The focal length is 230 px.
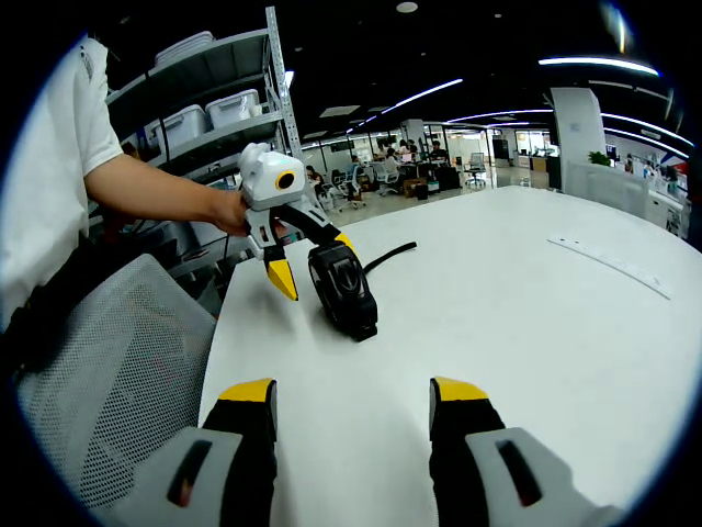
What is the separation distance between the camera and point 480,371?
0.513ft

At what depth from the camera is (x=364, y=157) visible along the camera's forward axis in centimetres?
550.0

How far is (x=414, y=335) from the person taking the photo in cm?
21.6

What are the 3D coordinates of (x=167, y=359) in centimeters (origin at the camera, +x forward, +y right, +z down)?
(19.2, -22.2, 10.4)

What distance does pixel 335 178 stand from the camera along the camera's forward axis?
17.704 feet

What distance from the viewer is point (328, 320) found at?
26.9cm

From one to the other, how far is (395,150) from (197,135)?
532.1 centimetres

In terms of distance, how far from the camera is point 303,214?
0.300m

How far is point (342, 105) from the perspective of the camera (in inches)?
172.08

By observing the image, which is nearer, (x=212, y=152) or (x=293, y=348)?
(x=293, y=348)

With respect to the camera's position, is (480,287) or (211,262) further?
(211,262)

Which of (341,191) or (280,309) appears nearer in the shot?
(280,309)

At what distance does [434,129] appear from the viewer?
516.6cm

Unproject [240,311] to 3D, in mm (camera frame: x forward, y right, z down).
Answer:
(331, -181, 63)

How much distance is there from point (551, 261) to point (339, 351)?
332mm

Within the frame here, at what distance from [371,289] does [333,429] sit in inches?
7.77

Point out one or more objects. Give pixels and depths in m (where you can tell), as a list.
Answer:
- mesh chair [105, 362]
- tape measure [346, 287]: 0.217 m

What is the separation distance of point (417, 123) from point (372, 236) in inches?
240.43
